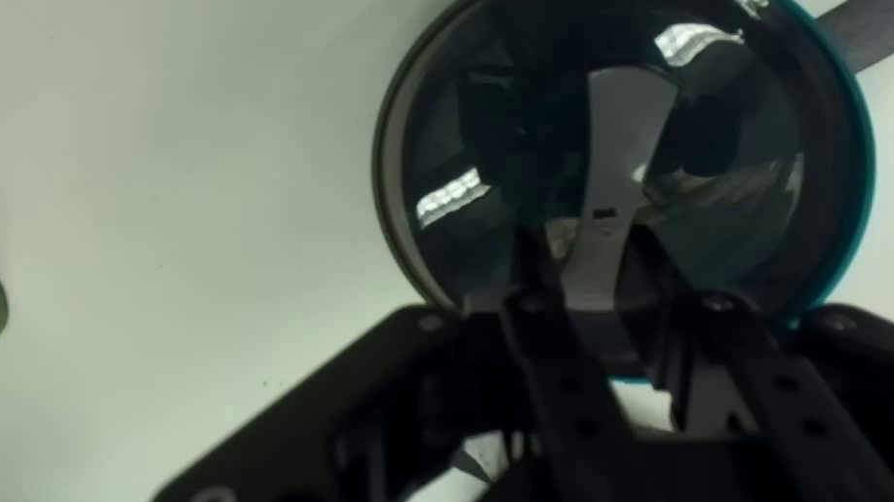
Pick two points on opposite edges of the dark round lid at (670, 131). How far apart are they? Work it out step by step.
Real size ~ 12.1 cm
Edges: (379, 121), (870, 138)
Apparent size = sqrt((870 - 379)**2 + (138 - 121)**2) = 491 px
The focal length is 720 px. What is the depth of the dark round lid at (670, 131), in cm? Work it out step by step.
Depth = focal length * real size / apparent size = 720 * 12.1 / 491 = 17.7 cm
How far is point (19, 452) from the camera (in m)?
0.298
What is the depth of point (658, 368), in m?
0.141
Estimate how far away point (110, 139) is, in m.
0.237
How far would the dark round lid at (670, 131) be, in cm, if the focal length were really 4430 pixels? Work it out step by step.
Depth = focal length * real size / apparent size = 4430 * 12.1 / 491 = 109.2 cm
